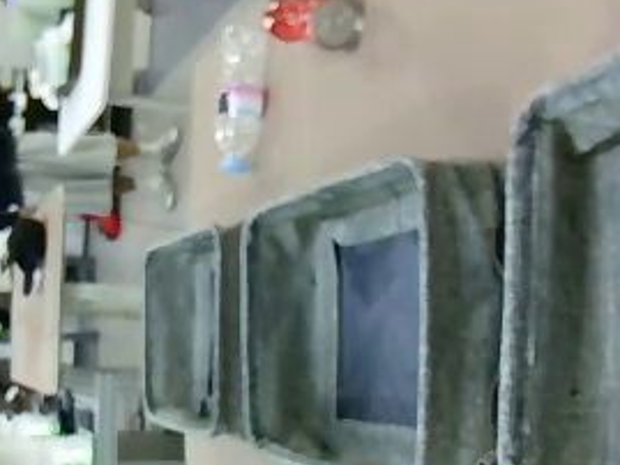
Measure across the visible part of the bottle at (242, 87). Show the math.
Real size ≈ 17.2 cm
Edge pixels: (236, 172), (247, 25)
Size in the image = √((247 - 236)² + (172 - 25)²) = 147 px
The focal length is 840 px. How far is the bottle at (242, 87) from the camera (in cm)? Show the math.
Depth = focal length · real size / size in the image = 840 · 17.2 / 147 = 98.3 cm
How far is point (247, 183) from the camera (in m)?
0.996
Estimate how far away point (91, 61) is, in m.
1.972
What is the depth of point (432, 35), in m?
0.636
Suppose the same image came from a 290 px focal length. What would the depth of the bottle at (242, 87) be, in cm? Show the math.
Depth = focal length · real size / size in the image = 290 · 17.2 / 147 = 33.9 cm
